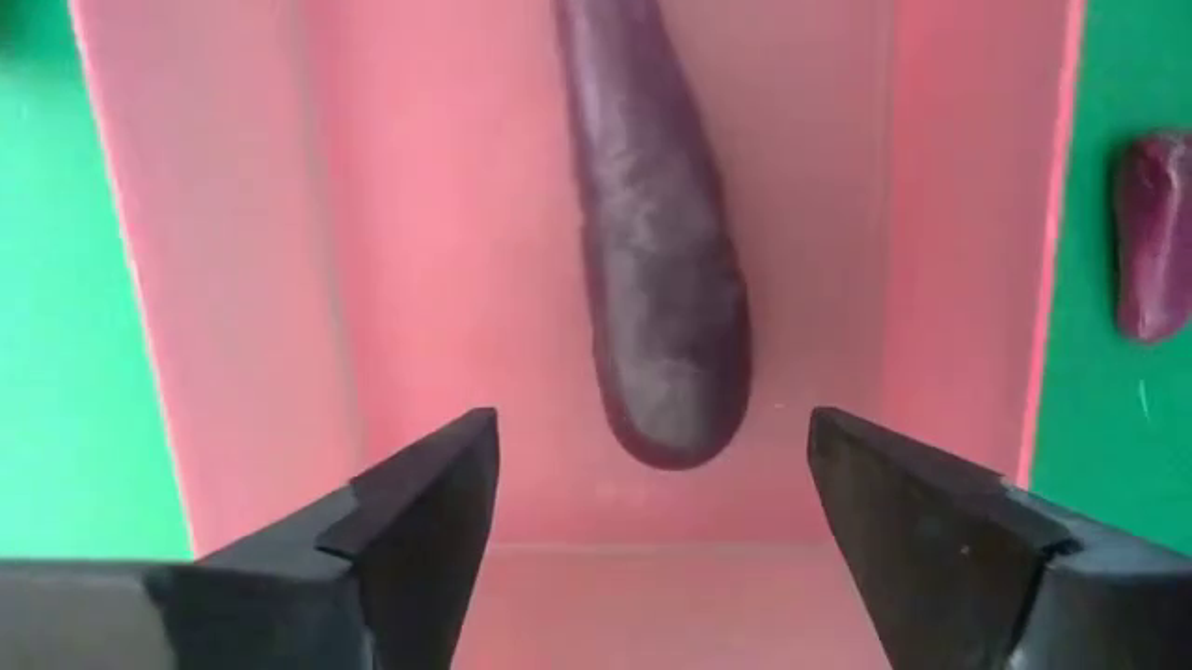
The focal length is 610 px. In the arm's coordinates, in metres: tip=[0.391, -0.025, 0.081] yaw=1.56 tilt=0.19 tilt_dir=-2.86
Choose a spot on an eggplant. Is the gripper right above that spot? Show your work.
Eggplant: at (667, 300)
Where the gripper would land: (651, 381)
Offset right in the image ≈ 0.005 m
Offset up in the image ≈ 0.021 m
Image right, in the arm's axes = (cos(yaw), sin(yaw)) = (cos(1.56), sin(1.56)) = (0.011, 1.000)
Image up, in the arm's axes = (-sin(yaw), cos(yaw)) = (-1.000, 0.011)
Move = offset right × image right + offset up × image up = 0.005 × (0.011, 1.000) + 0.021 × (-1.000, 0.011) = (-0.021, 0.005) m
Target = tip + move = (0.391, -0.025) + (-0.021, 0.005) = (0.370, -0.020) m
Distance to move = √((-0.021)² + 0.005²) = 0.022 m
Lined up (within 0.02 m)? 0.022 ≥ 0.02, so no
